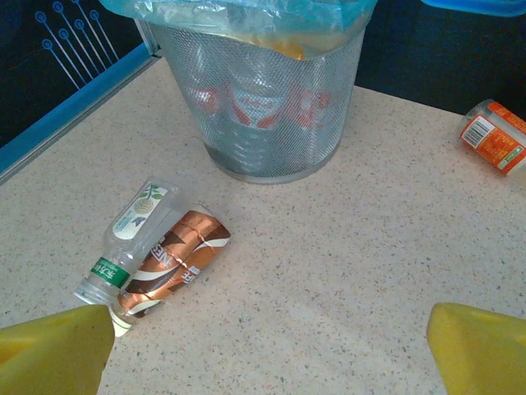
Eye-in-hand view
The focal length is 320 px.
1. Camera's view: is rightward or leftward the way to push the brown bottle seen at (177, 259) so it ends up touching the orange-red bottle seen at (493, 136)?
Rightward.
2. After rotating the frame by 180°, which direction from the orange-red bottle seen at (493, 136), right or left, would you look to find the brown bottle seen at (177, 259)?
Right.
